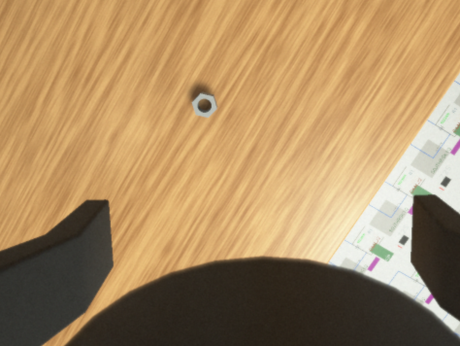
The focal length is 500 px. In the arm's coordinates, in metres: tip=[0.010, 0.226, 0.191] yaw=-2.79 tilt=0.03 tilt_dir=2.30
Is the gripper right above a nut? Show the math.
Nut: pixel (199, 109)
Where the gripper would land: (255, 94)
Gap right in the picture ≈ -0.041 m
Gap up in the picture ≈ -0.010 m
Picture right, in the arm's axes = (cos(yaw), sin(yaw)) = (cos(-2.79), sin(-2.79)) = (-0.939, -0.344)
Picture up, in the arm's axes = (-sin(yaw), cos(yaw)) = (0.344, -0.939)
Move = gap right × picture right + gap up × picture up = -0.041 × (-0.939, -0.344) + (-0.010) × (0.344, -0.939) = (0.035, 0.023) m
New position = tip + move = (0.010, 0.226) + (0.035, 0.023) = (0.045, 0.249) m
Length of the move = √(0.035² + 0.023²) = 0.042 m
Lined up (within 0.02 m)? 0.042 ≥ 0.02, so no
